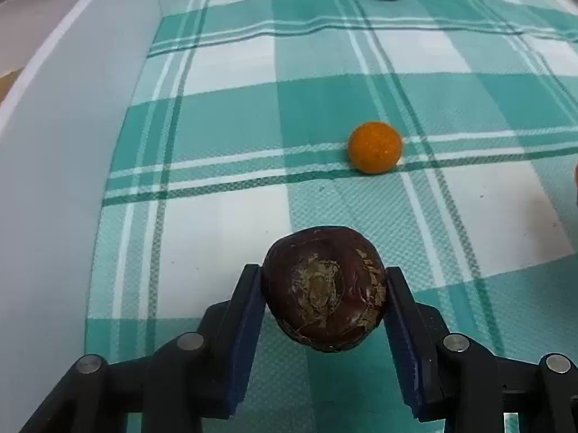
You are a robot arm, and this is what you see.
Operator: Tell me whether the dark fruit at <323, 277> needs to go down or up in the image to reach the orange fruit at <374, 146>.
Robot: up
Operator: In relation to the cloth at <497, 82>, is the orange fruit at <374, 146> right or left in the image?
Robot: left
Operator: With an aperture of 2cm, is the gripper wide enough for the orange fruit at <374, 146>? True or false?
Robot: false
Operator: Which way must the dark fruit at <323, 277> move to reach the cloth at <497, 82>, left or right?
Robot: right
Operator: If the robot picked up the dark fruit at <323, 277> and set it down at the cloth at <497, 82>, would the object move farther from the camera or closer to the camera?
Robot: farther
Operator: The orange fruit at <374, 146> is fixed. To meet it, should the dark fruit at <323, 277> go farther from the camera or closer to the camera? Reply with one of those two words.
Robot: farther
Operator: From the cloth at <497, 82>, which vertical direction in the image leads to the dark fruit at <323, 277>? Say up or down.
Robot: down
